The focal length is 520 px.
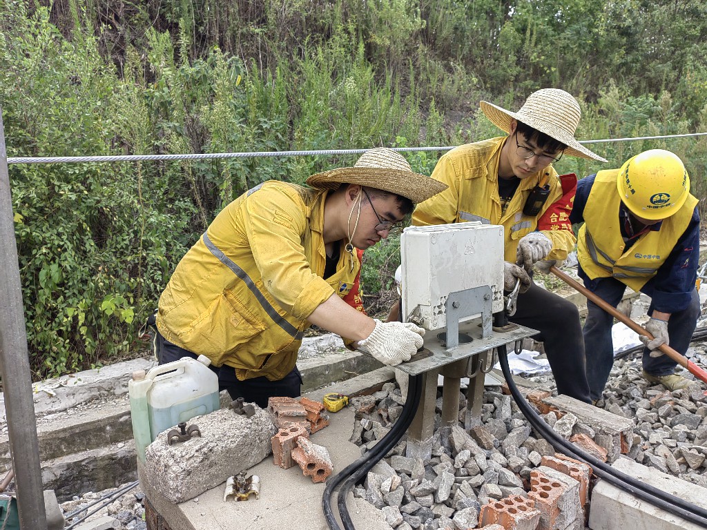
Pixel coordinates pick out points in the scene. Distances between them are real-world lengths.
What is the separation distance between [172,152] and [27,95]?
1188 millimetres

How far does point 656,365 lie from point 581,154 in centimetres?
206

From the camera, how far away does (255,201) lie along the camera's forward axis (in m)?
2.18

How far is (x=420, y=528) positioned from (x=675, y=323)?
2846mm

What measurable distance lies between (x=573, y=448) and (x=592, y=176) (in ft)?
7.14

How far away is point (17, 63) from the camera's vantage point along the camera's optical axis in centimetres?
340

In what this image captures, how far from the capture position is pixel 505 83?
1044 cm

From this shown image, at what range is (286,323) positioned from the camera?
239 cm

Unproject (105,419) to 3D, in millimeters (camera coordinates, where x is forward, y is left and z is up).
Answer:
(3123, 1480, -922)

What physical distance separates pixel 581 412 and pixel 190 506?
72.8 inches

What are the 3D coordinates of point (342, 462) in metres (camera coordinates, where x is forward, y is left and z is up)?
(2.20, 0.05, -0.83)

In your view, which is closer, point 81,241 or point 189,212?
point 81,241

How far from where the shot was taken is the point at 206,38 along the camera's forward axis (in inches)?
263

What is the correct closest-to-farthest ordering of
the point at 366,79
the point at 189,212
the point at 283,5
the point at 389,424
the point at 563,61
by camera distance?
the point at 389,424 < the point at 189,212 < the point at 366,79 < the point at 283,5 < the point at 563,61

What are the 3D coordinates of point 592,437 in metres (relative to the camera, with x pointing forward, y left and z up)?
(2.43, -1.11, -0.80)

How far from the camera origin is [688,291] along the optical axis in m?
3.44

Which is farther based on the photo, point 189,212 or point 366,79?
point 366,79

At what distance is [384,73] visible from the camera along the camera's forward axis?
26.0ft

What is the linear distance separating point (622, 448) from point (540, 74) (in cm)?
1011

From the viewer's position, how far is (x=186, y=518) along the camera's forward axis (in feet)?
6.05

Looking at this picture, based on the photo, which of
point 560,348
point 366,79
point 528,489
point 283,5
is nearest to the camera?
point 528,489

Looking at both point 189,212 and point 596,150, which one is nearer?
point 189,212

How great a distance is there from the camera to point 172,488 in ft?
6.07
